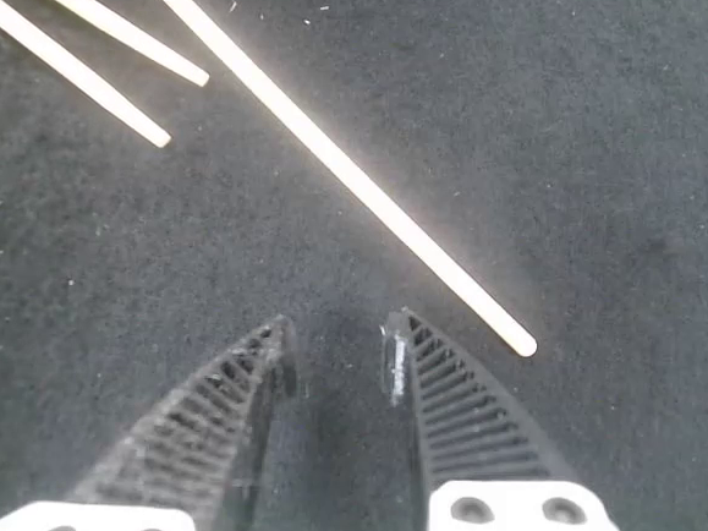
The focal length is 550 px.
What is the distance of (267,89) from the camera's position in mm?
161

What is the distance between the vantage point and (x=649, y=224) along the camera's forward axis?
176mm

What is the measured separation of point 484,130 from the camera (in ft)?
0.56

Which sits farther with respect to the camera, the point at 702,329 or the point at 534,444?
the point at 702,329

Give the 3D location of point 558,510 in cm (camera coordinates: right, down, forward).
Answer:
(2.8, 3.4, 7.7)

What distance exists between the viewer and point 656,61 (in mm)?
190

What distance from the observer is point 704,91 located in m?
0.19

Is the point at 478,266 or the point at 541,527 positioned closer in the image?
the point at 541,527

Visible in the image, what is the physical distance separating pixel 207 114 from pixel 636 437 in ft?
0.50

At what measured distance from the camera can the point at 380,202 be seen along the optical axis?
0.526 feet

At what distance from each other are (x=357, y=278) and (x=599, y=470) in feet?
0.28

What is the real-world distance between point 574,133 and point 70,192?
0.15 meters

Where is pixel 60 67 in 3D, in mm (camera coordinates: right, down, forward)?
(-80, -54, 150)

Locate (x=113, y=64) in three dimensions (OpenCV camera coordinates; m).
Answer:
(-0.067, -0.056, 0.154)

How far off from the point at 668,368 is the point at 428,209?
0.09m

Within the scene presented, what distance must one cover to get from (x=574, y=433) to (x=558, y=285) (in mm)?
42

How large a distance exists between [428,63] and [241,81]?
5.8cm

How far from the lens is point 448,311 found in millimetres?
158

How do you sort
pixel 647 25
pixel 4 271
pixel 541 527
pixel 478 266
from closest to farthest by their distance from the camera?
pixel 541 527
pixel 4 271
pixel 478 266
pixel 647 25

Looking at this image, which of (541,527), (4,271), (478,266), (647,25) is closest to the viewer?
(541,527)

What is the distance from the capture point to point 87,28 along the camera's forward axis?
0.506ft

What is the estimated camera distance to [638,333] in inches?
6.62
